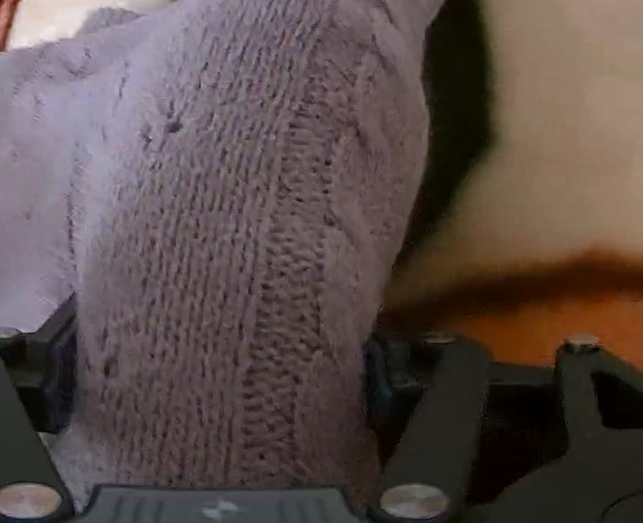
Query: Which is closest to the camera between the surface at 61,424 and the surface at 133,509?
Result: surface at 133,509
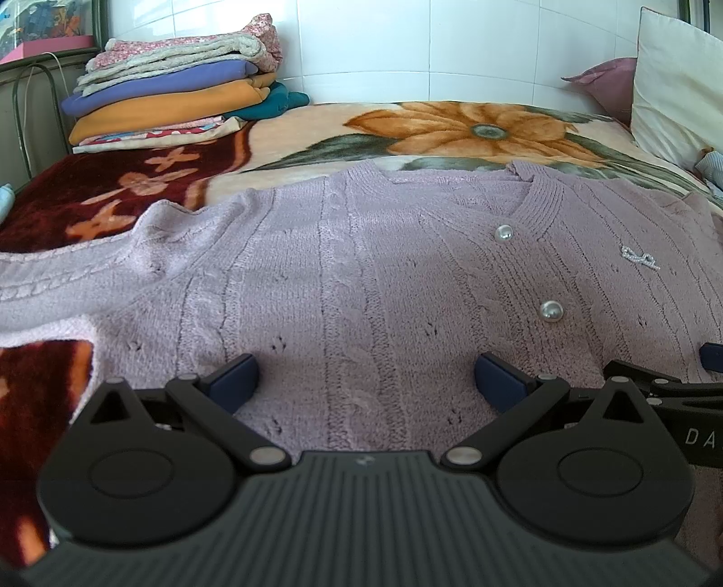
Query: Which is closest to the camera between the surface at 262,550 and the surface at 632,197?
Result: surface at 262,550
